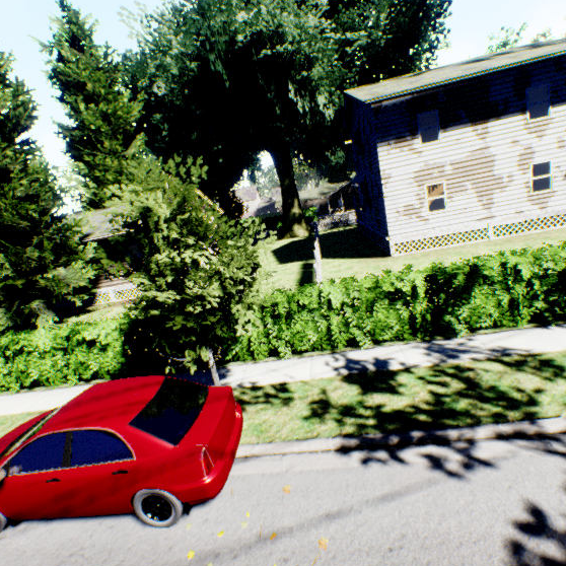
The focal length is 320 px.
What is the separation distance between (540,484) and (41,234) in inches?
891

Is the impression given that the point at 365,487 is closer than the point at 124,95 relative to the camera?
Yes

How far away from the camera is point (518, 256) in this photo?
27.2ft

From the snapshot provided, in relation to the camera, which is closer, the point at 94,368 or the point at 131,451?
the point at 131,451

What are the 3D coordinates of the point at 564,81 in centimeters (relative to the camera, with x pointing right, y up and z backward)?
(1326, 951, -1536)

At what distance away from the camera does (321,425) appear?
608cm

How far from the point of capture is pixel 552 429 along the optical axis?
5128 millimetres

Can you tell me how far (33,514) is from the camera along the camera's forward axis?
16.5 feet

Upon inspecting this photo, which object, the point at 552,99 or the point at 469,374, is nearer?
the point at 469,374

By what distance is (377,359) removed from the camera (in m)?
7.95

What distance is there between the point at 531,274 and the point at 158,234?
815cm

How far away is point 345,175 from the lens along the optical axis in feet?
254

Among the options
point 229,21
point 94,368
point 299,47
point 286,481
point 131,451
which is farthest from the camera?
point 229,21

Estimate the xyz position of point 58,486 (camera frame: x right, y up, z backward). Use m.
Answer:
(-3.29, -2.97, -4.76)

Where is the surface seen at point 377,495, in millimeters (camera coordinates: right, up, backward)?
(1316, -2953, -4672)

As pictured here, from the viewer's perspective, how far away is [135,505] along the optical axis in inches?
186

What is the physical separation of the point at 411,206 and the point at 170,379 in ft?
51.6

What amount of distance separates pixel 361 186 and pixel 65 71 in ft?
77.5

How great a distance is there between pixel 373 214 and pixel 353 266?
5.42m

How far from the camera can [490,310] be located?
8012 millimetres

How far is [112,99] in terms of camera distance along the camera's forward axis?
957 inches

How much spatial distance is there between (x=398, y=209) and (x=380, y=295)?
1088cm

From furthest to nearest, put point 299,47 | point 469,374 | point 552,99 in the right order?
point 299,47, point 552,99, point 469,374
